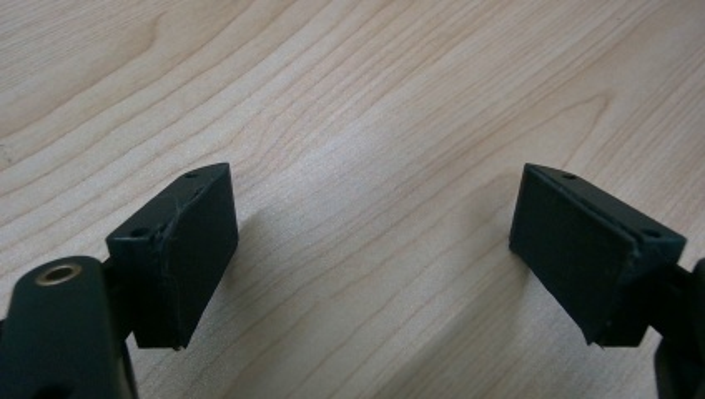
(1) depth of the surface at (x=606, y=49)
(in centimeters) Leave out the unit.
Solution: 13.2
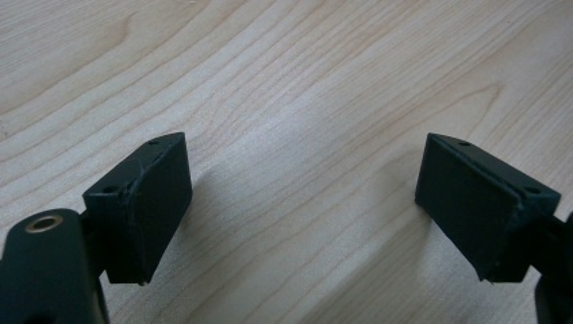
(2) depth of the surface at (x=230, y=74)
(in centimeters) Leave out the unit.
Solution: 12.3
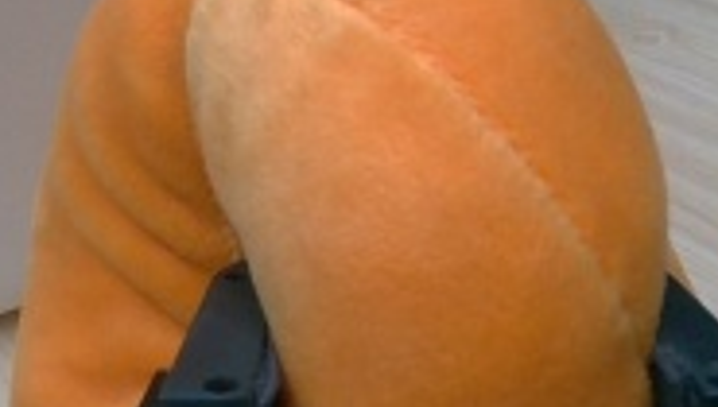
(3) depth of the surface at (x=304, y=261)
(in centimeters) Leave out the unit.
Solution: 7.5
